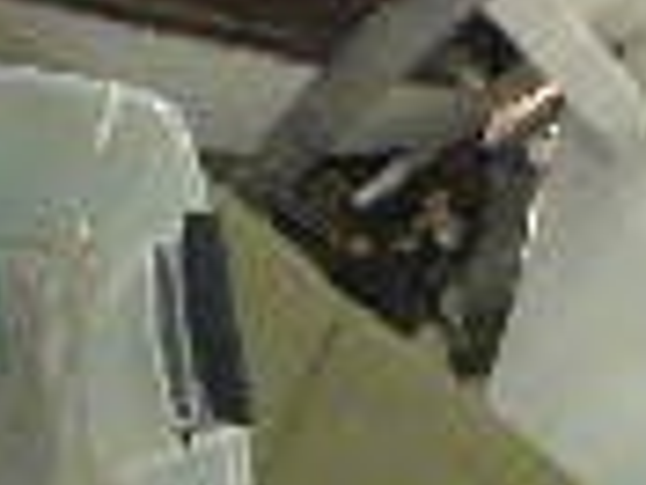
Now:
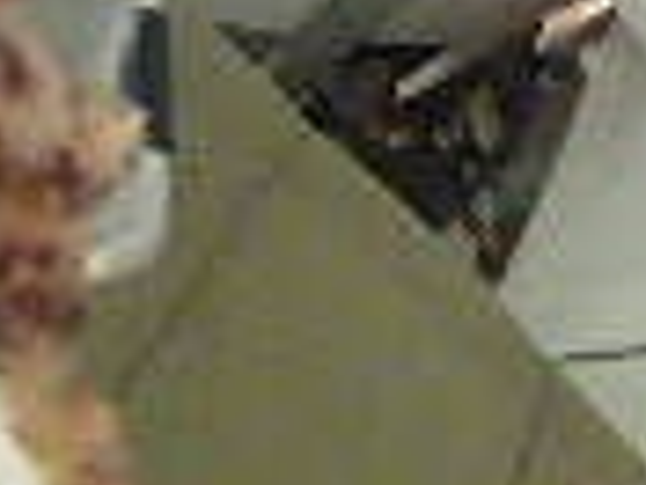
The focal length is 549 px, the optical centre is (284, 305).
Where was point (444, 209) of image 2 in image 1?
[409, 313]
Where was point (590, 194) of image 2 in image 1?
[565, 286]
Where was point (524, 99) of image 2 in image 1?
[478, 195]
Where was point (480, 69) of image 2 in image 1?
[433, 170]
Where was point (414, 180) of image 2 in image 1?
[373, 283]
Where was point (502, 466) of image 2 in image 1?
out of view
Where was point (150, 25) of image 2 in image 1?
[202, 236]
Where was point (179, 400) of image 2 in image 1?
out of view
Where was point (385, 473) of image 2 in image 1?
out of view
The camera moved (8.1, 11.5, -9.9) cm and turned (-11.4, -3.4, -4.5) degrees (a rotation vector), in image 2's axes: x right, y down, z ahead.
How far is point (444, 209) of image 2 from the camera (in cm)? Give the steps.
In image 1: (409, 313)
Lens distortion: small
Corrected for the turn = (409, 313) rotated by (11.4, 3.4, 4.5) degrees = (449, 213)
Shift in x = 449 - 444 = 5 px, too small to triangulate
Estimated depth: about 506.2 cm
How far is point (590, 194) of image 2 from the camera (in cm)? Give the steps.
In image 1: (565, 286)
Lens distortion: too large to triangulate
Estimated depth: about 383.0 cm
